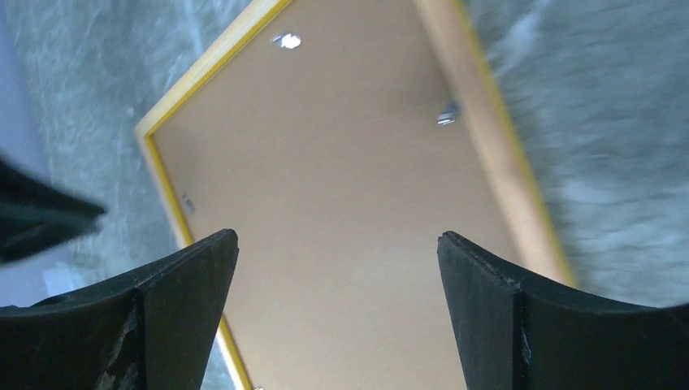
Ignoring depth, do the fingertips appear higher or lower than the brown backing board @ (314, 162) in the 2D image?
lower
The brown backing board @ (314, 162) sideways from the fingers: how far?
22 millimetres to the left
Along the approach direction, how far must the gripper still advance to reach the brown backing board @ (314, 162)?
109 millimetres
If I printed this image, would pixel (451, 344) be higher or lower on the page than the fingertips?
lower
